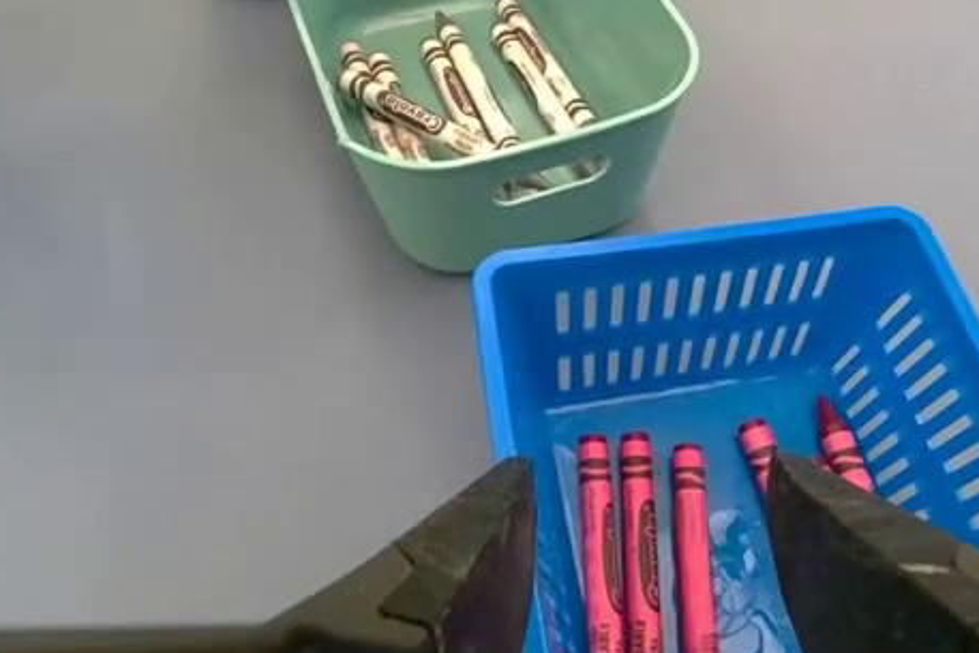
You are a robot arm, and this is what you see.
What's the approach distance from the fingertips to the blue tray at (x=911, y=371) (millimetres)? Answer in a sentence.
The forward distance from the fingertips along the approach axis to the blue tray at (x=911, y=371) is 70mm.
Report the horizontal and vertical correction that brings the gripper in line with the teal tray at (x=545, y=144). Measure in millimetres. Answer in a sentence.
To face the teal tray at (x=545, y=144) head-on, the hand should translate 21mm to the left and 49mm up.
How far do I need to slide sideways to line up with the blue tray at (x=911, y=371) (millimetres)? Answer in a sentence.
The left/right displacement of the blue tray at (x=911, y=371) relative to the tool tip is 72mm to the right.
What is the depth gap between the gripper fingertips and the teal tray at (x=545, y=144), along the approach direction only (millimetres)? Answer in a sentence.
The gripper's remaining advance to be level with the teal tray at (x=545, y=144) is 90mm.
